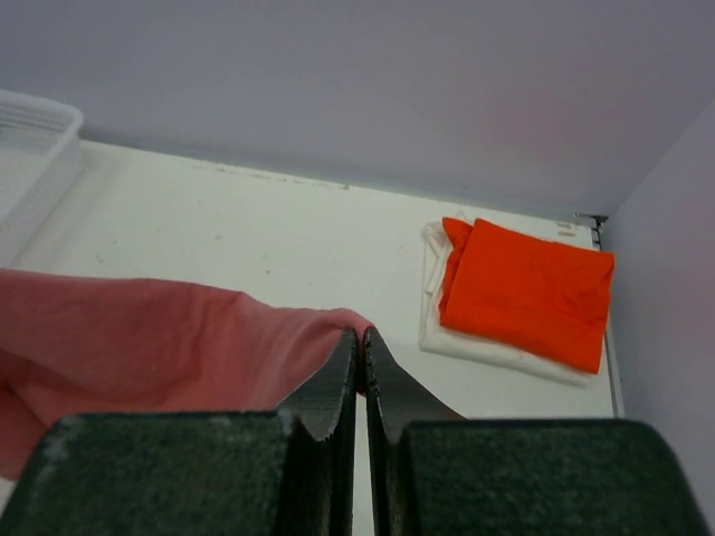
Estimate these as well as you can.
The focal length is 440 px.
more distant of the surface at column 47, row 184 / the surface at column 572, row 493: the surface at column 47, row 184
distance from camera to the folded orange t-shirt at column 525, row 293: 64.3 cm
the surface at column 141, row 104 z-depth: 74.3 cm
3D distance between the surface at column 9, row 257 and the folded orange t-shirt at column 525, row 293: 77.4 cm
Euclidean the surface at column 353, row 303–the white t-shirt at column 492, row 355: 21.7 cm
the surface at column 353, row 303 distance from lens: 67.5 cm
